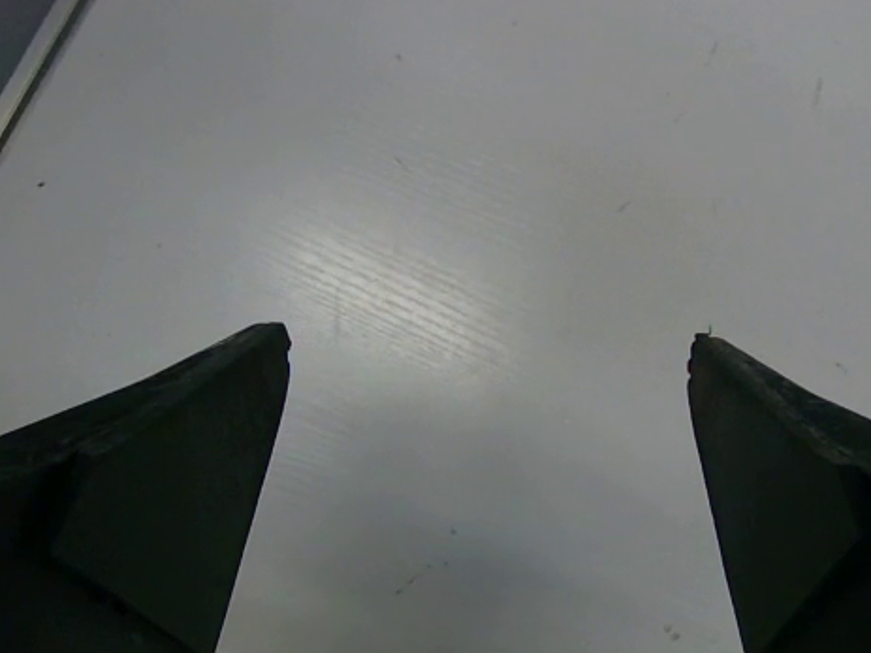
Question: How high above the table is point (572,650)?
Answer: It's 0.0 inches up.

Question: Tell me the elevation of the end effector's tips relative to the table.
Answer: The drop is 8.6 inches.

